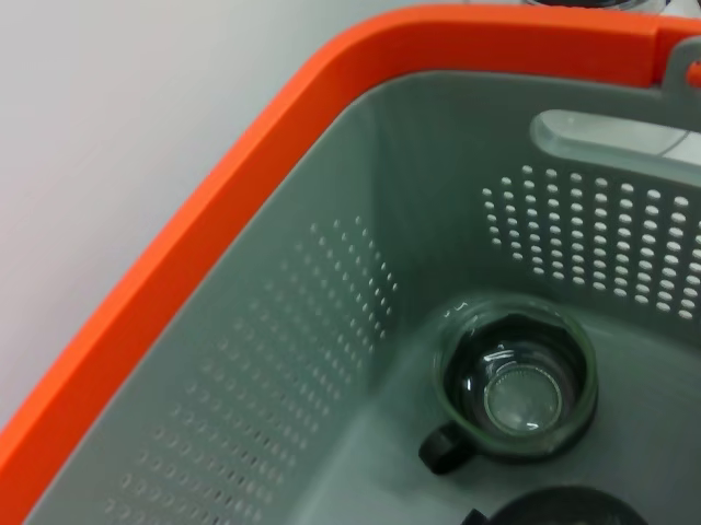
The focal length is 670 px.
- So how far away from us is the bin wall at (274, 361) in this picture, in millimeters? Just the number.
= 296
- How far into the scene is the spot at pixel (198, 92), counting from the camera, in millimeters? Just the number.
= 283
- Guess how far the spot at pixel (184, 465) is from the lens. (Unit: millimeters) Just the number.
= 273
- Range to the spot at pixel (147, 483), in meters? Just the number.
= 0.26
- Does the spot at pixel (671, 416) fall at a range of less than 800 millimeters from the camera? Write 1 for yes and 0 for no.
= 1
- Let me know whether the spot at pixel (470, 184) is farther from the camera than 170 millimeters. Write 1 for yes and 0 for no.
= 1
